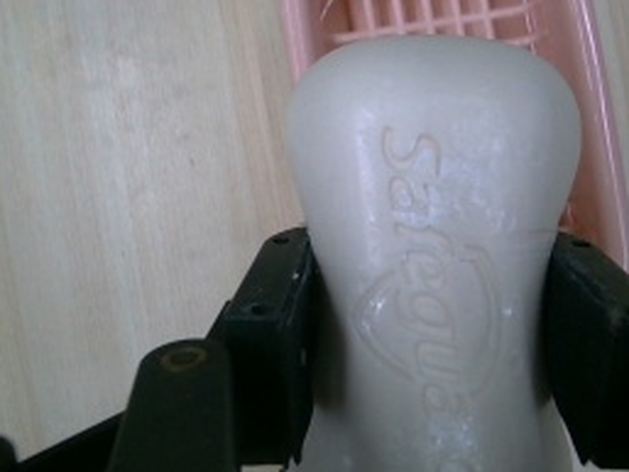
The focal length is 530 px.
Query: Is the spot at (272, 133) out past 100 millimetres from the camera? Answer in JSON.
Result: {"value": true}
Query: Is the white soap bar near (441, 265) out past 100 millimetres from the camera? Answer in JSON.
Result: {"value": false}
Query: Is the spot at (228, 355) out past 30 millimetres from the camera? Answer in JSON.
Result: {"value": true}
